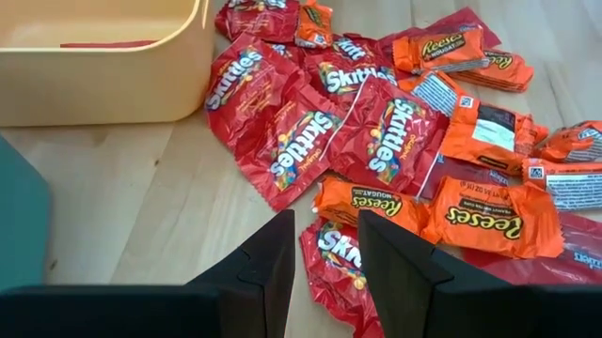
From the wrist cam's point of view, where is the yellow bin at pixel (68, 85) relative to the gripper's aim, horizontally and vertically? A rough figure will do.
left: 15cm, then up: 4cm

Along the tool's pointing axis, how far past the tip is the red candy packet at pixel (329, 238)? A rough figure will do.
6cm

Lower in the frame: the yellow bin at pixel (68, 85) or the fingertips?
the fingertips

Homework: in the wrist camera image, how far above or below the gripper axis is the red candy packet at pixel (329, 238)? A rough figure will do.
down: 5cm

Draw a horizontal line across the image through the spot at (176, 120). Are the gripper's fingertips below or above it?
below

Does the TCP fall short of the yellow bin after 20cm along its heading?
nope

